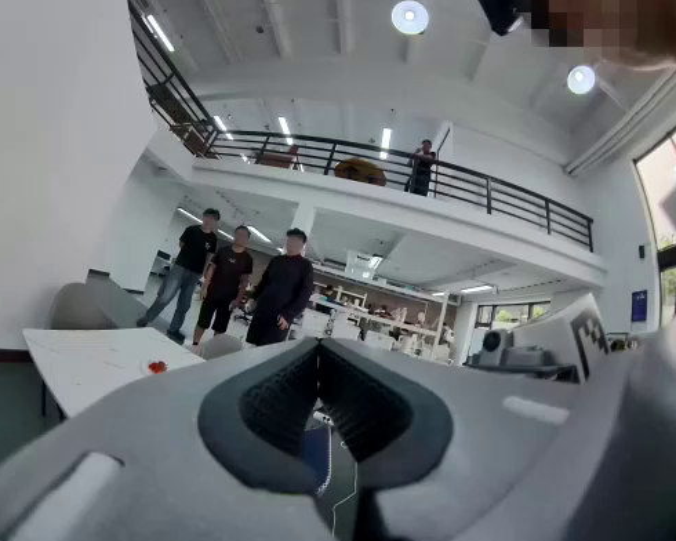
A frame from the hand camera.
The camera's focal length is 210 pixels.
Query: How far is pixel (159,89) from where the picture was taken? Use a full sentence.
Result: Pixel (159,89) sits 1.889 meters from the camera.
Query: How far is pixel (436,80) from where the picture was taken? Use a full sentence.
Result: Pixel (436,80) sits 3.156 meters from the camera.
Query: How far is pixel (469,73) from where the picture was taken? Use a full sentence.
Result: Pixel (469,73) sits 2.952 meters from the camera.
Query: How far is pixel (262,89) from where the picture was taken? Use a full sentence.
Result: Pixel (262,89) sits 3.460 meters from the camera.
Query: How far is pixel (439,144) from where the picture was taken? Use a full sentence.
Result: Pixel (439,144) sits 4.269 meters from the camera.
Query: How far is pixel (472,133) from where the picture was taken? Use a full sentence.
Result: Pixel (472,133) sits 3.293 meters from the camera.
